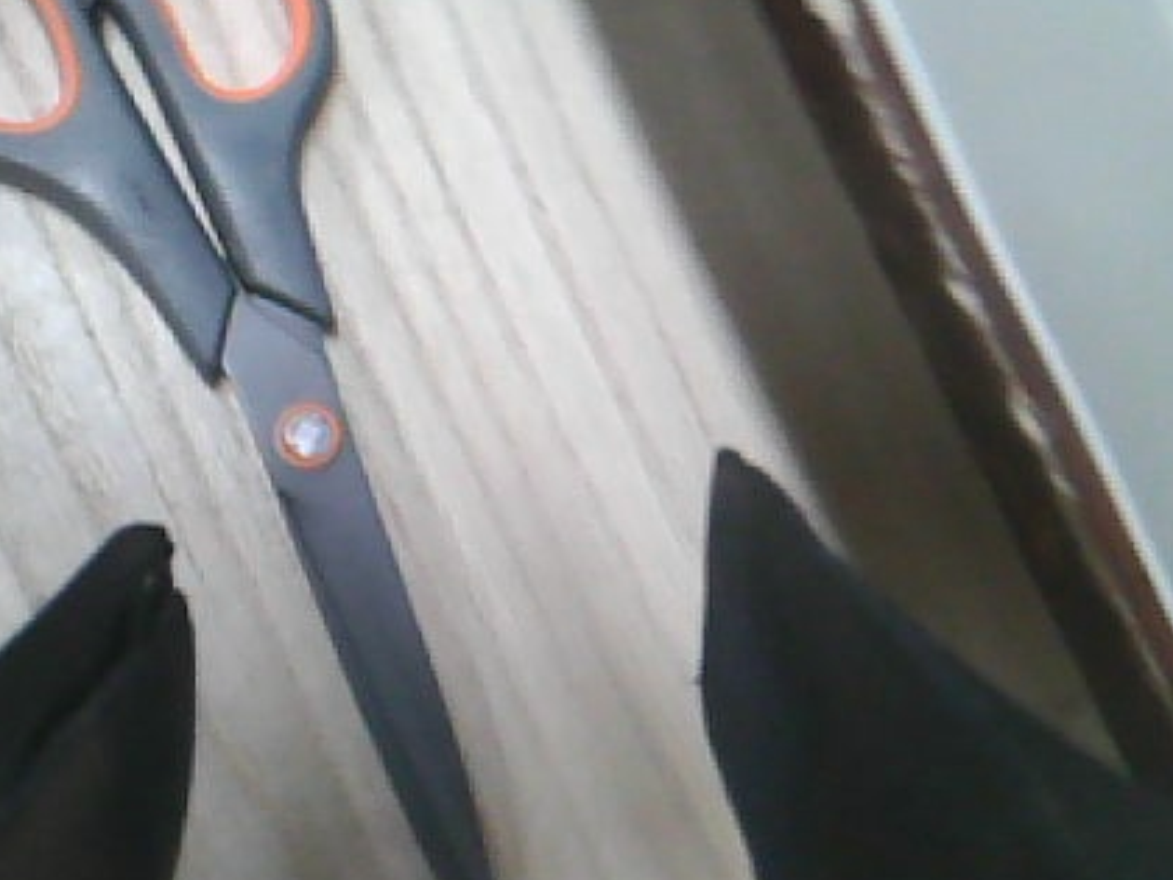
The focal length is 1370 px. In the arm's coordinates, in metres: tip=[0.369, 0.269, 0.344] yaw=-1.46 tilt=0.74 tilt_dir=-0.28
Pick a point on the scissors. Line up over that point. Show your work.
Scissors: at (249, 314)
Going straight down, the gripper lands at: (262, 652)
Gap right in the image ≈ -0.006 m
Gap up in the image ≈ 0.046 m
Image right, in the arm's axes = (cos(yaw), sin(yaw)) = (cos(-1.46), sin(-1.46)) = (0.111, -0.994)
Image up, in the arm's axes = (-sin(yaw), cos(yaw)) = (0.994, 0.111)
Move = gap right * image right + gap up * image up = -0.006 * (0.111, -0.994) + 0.046 * (0.994, 0.111) = (0.045, 0.011) m
New position = tip + move = (0.369, 0.269) + (0.045, 0.011) = (0.414, 0.280) m
Distance to move = sqrt(0.045^2 + 0.011^2) = 0.046 m
Lined up to begin with (within 0.02 m)? 0.046 >= 0.02, so no
